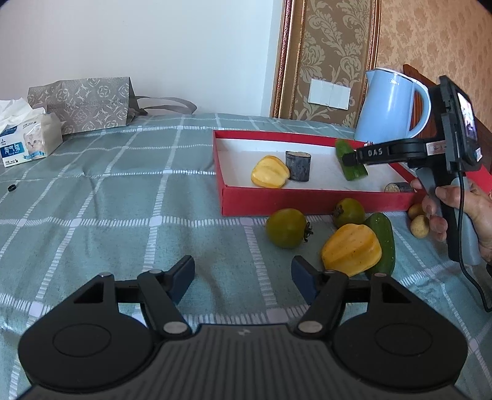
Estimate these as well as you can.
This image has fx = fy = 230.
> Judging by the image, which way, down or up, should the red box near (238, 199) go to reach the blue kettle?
up
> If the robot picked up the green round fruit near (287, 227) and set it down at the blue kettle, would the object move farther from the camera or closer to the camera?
farther
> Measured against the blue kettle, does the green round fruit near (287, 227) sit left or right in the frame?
left
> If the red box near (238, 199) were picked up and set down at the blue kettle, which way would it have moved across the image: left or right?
right
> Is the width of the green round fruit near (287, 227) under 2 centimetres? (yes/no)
No.
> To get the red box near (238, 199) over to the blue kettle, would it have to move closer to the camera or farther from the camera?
farther
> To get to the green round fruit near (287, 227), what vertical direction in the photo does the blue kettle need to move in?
down
